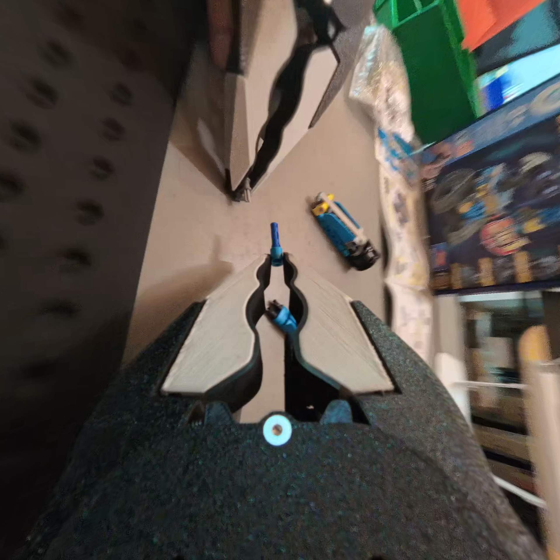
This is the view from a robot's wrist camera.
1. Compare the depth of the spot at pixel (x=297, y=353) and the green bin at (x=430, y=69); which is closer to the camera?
That's the spot at pixel (x=297, y=353).
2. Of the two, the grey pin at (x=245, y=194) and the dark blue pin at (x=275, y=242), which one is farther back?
That's the grey pin.
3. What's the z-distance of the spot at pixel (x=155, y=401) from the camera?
I'd estimate 6.1cm.
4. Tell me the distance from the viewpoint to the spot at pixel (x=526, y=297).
The camera is 313.8cm from the spot at pixel (x=526, y=297).
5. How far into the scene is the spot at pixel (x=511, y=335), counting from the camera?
Looks like 318.3cm.
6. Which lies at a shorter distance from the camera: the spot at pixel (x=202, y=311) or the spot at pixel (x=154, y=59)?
That's the spot at pixel (x=202, y=311).
